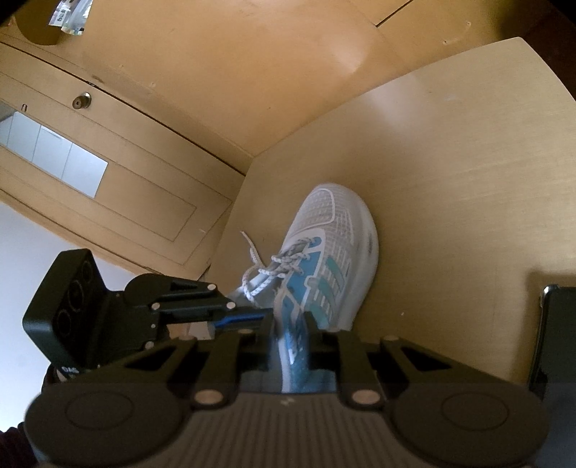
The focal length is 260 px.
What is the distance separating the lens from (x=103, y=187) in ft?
3.211

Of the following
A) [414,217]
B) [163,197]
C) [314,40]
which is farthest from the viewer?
[163,197]

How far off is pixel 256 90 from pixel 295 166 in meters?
0.183

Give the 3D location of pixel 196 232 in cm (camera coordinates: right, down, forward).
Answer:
(-44.4, -9.1, 126.9)

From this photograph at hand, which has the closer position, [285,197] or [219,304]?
[219,304]

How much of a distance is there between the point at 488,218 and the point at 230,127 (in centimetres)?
55.2

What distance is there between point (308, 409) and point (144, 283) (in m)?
0.214

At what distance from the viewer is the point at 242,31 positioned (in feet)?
1.166

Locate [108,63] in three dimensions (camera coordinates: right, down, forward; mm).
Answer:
(-402, -423, 392)

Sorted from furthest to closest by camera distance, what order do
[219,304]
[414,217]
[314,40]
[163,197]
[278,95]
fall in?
1. [163,197]
2. [278,95]
3. [314,40]
4. [414,217]
5. [219,304]

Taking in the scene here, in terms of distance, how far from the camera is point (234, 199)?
1177 millimetres

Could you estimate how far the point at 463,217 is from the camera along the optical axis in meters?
0.199

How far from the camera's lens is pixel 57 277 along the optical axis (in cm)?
14.4

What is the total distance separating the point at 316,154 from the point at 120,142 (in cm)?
89.0

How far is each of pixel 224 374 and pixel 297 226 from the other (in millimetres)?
186

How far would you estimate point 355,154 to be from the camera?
0.351 m

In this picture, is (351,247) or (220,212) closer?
(351,247)

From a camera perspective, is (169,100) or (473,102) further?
(169,100)

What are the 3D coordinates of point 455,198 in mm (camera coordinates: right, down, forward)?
(157, -49, 212)

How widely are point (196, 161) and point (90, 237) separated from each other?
0.723 meters

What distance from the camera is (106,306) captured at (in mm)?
195

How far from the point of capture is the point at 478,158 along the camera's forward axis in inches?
8.00

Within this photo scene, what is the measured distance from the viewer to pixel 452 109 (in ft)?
0.808
